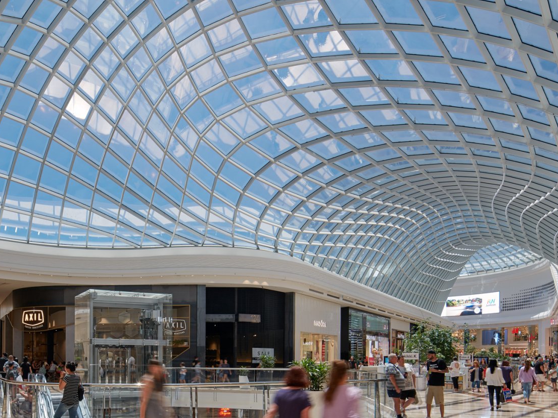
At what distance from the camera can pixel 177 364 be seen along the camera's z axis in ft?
131

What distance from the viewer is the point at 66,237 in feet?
121

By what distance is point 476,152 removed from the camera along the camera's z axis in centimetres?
3288

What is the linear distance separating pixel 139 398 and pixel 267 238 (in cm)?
3080

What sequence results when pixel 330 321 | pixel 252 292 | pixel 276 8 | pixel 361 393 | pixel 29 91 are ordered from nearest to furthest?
1. pixel 361 393
2. pixel 276 8
3. pixel 29 91
4. pixel 252 292
5. pixel 330 321

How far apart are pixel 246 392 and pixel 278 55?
536 inches

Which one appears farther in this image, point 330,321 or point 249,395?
point 330,321

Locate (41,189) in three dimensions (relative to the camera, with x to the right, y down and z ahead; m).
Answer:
(-12.28, -1.05, 33.27)

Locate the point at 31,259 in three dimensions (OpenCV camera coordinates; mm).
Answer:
(-13686, 2799, 35324)

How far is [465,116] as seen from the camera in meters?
28.4

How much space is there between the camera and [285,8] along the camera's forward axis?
73.4ft

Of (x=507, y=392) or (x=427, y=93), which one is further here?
(x=507, y=392)

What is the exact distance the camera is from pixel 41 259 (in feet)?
117

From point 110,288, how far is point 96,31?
19.4 m

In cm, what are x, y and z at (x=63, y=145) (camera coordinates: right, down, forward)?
(-1040, -311, 3127)

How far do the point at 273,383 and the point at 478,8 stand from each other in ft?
37.4

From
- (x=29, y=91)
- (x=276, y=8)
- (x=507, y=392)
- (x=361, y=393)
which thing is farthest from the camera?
(x=507, y=392)

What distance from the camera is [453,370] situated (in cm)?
3435

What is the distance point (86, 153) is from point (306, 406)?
88.2 ft

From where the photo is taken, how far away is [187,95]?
30471 mm

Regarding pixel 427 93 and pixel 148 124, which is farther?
pixel 148 124

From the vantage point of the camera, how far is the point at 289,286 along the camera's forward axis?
144 ft

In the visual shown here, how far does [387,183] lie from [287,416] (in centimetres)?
3489
